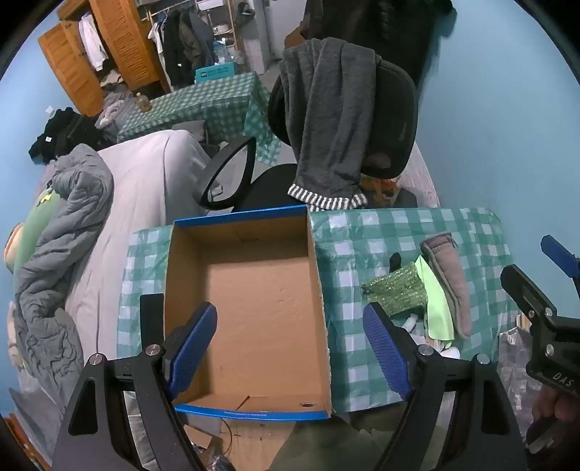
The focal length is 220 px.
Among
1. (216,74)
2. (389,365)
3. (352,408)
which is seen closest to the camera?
(389,365)

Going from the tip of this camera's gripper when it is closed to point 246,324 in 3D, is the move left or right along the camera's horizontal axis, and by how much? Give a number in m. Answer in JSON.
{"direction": "left", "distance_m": 0.076}

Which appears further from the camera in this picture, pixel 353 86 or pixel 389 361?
pixel 353 86

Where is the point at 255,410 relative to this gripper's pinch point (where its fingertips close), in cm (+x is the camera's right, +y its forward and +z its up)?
(-4.8, 12.4, -20.5)

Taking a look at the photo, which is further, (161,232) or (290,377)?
(161,232)

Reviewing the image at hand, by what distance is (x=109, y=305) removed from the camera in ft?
2.161

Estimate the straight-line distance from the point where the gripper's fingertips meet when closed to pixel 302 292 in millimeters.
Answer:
268

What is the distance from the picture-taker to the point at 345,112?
530mm

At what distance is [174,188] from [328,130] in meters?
0.757

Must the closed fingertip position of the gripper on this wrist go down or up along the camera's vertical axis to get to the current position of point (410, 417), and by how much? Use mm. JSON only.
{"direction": "down", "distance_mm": 19}

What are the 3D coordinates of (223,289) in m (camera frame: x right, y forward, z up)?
(-0.124, 0.405, -0.086)

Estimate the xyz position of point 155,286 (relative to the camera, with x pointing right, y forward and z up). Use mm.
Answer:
(-288, 413, -91)

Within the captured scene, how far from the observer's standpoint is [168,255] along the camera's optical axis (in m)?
0.318

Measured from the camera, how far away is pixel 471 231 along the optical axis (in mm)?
411

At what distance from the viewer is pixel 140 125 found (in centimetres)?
122.8

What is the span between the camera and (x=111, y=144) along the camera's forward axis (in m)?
1.321

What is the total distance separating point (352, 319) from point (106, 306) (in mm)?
912

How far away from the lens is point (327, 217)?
44.6 cm

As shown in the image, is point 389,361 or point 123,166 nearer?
point 389,361

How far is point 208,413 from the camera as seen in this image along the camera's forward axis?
225 mm

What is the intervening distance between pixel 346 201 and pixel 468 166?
471 millimetres

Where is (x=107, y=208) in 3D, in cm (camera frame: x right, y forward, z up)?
(-89.0, 81.6, 18.0)

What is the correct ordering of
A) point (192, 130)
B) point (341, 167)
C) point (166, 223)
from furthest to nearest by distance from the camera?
point (192, 130) > point (166, 223) > point (341, 167)

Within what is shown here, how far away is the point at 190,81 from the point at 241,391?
2.257 meters

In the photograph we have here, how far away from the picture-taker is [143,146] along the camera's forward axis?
3.179ft

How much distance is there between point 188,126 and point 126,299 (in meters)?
1.302

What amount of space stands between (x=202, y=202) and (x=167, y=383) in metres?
0.600
